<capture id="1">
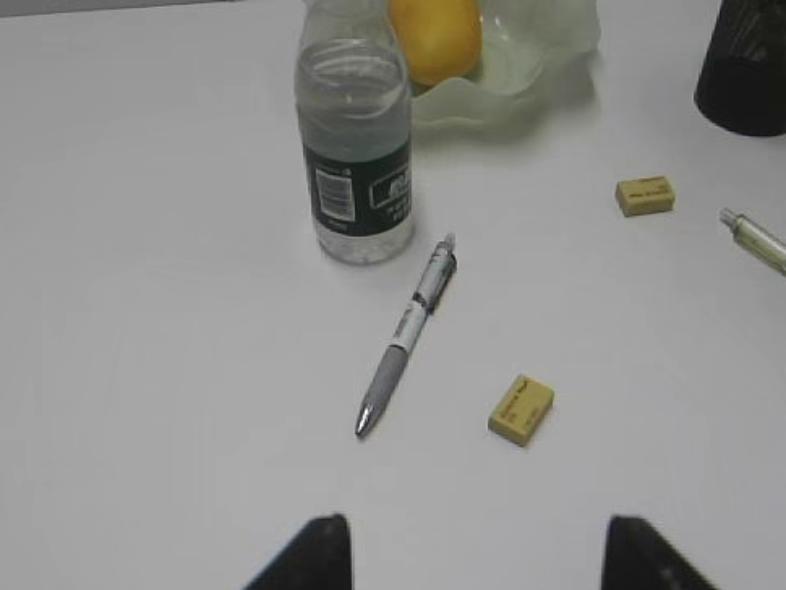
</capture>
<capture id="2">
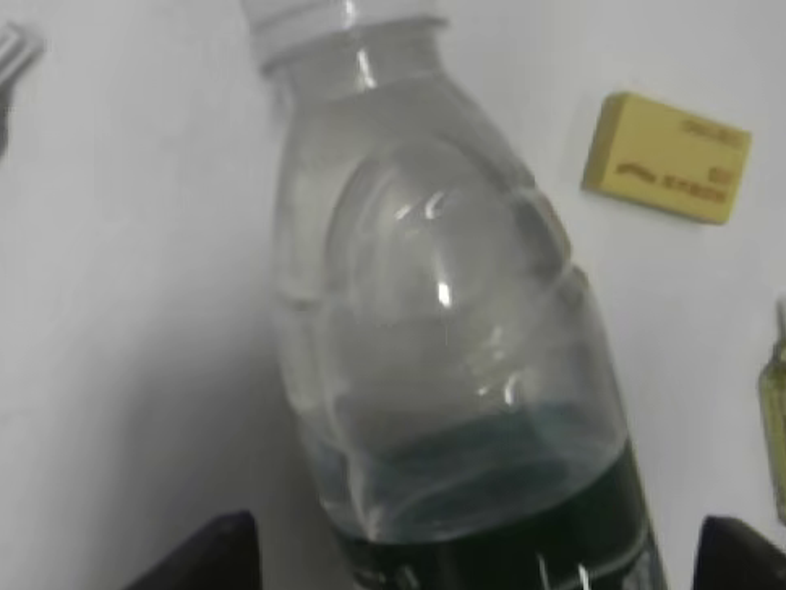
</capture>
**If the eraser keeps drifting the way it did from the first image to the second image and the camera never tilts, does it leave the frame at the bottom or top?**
top

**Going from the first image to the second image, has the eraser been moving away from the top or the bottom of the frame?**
the bottom

